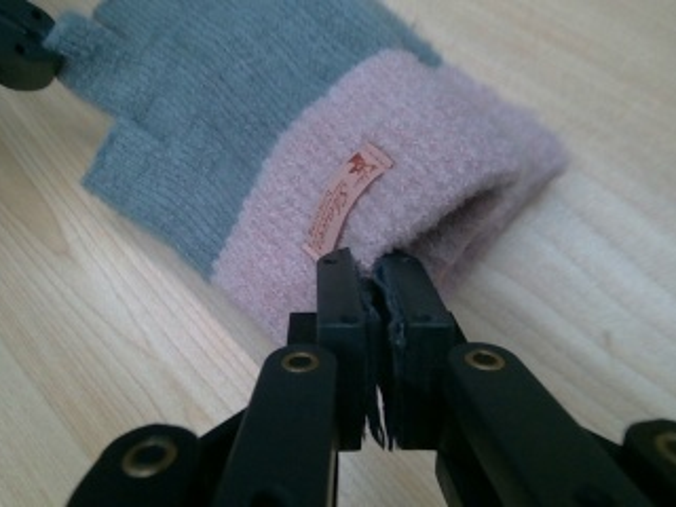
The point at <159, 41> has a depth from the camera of 16 cm.
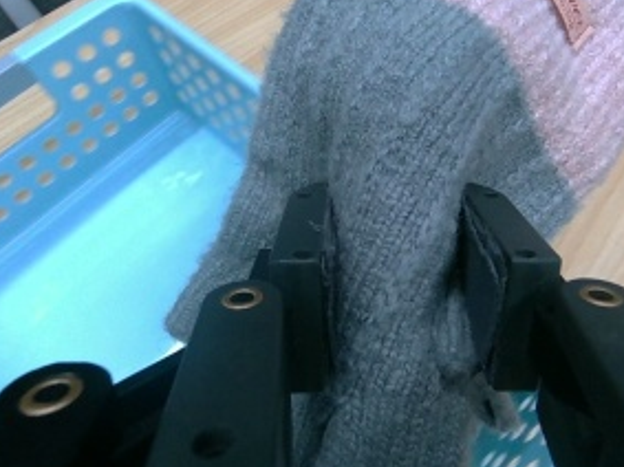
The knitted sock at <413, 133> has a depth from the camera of 10 cm.
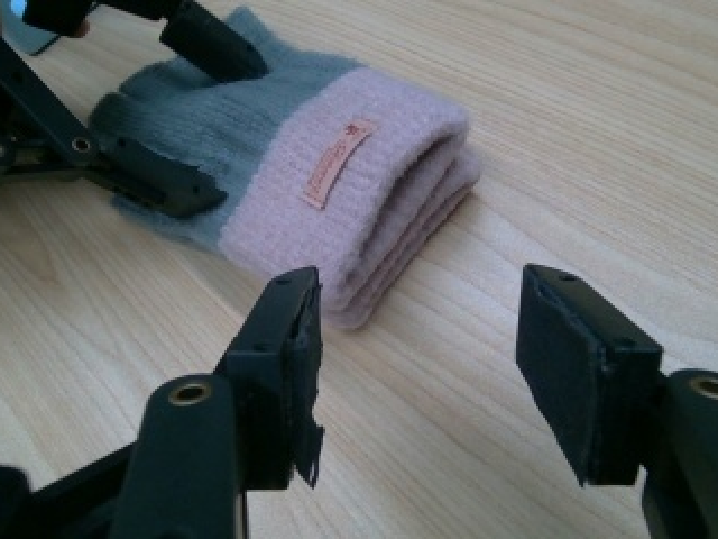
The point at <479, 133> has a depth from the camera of 19 cm.
